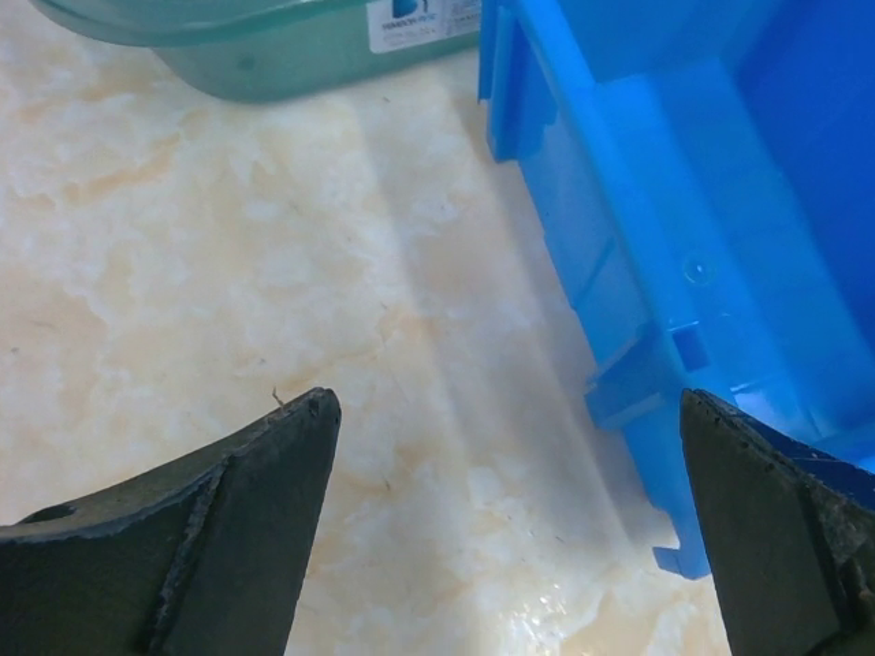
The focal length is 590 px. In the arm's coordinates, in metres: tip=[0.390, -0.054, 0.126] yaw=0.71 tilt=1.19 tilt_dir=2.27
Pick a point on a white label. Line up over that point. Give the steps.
White label: at (427, 26)
Spot straight below the gripper: (500, 454)
Offset right in the picture ≈ -0.035 m
Offset up in the picture ≈ 0.186 m
Picture right, in the arm's axes = (cos(yaw), sin(yaw)) = (cos(0.71), sin(0.71)) = (0.758, 0.652)
Picture up, in the arm's axes = (-sin(yaw), cos(yaw)) = (-0.652, 0.758)
Move = offset right · picture right + offset up · picture up = -0.035 · (0.758, 0.652) + 0.186 · (-0.652, 0.758) = (-0.148, 0.118) m
New position = tip + move = (0.390, -0.054) + (-0.148, 0.118) = (0.242, 0.064) m
Distance to move = √((-0.148)² + 0.118²) = 0.189 m
Lined up before the move (within 0.02 m)? 0.189 ≥ 0.02, so no
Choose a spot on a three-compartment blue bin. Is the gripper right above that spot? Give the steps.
Three-compartment blue bin: at (797, 157)
Spot straight below the gripper: (500, 454)
Offset right in the picture ≈ 0.145 m
Offset up in the picture ≈ 0.142 m
Picture right, in the arm's axes = (cos(yaw), sin(yaw)) = (cos(0.71), sin(0.71)) = (0.758, 0.652)
Picture up, in the arm's axes = (-sin(yaw), cos(yaw)) = (-0.652, 0.758)
Move = offset right · picture right + offset up · picture up = 0.145 · (0.758, 0.652) + 0.142 · (-0.652, 0.758) = (0.017, 0.202) m
New position = tip + move = (0.390, -0.054) + (0.017, 0.202) = (0.407, 0.148) m
Distance to move = √(0.017² + 0.202²) = 0.203 m
Lined up (within 0.02 m)? 0.203 ≥ 0.02, so no
